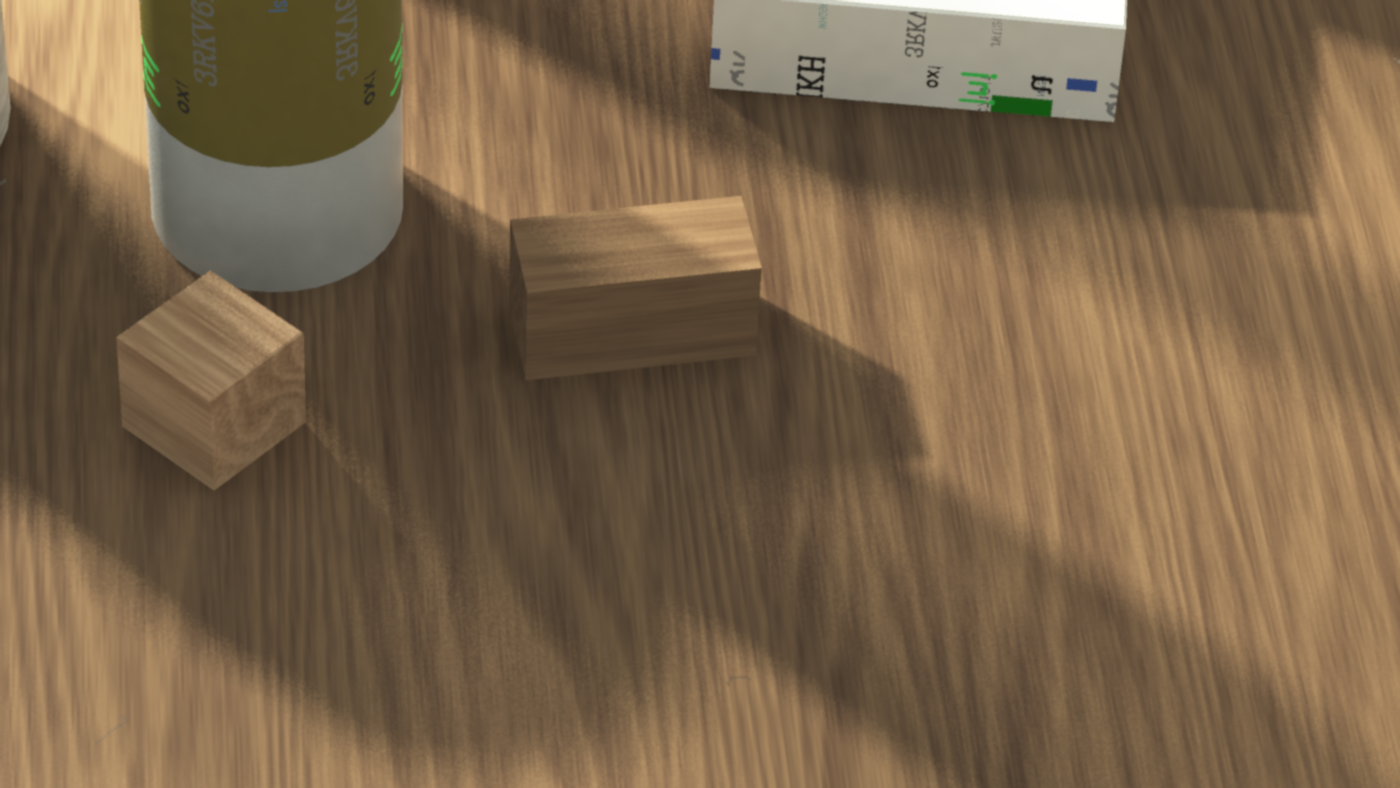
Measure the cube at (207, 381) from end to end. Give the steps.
Physical size ~ 4.5 cm
Edge pixels: (136, 435), (287, 322)
Size in pixels = sqrt((287 - 136)**2 + (435 - 322)**2) = 189 px
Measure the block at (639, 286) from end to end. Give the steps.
Physical size ~ 5.8 cm
Edge pixels: (509, 300), (760, 274)
Size in pixels = sqrt((760 - 509)**2 + (300 - 274)**2) = 252 px
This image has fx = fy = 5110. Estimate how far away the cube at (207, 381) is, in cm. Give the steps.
Distance from the camera = focal length * physical size / size in pixels = 5110 * 4.5 / 189 = 121.7 cm
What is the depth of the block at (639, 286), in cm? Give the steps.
Distance from the camera = focal length * physical size / size in pixels = 5110 * 5.8 / 252 = 117.6 cm
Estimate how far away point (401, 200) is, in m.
1.212
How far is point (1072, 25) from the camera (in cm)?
122.7
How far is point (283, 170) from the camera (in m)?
1.169
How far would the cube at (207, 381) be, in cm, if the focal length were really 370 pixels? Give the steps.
Distance from the camera = focal length * physical size / size in pixels = 370 * 4.5 / 189 = 8.8 cm
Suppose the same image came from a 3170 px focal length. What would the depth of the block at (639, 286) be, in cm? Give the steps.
Distance from the camera = focal length * physical size / size in pixels = 3170 * 5.8 / 252 = 73.0 cm
